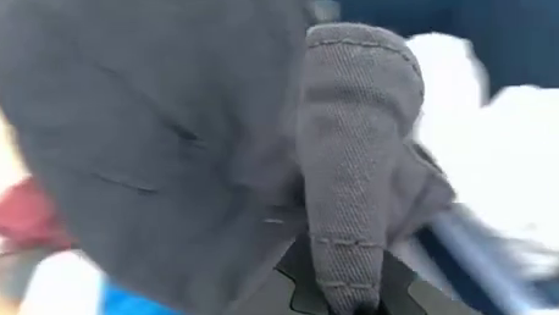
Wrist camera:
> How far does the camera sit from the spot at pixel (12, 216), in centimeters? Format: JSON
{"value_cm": 43.3}
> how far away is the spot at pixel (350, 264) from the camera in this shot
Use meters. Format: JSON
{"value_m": 0.071}
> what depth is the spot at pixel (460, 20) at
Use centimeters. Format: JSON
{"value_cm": 51.7}
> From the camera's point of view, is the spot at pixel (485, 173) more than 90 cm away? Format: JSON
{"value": false}
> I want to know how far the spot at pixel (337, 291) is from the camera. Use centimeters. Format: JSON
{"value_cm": 6.9}
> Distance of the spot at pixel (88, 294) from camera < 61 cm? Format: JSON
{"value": true}
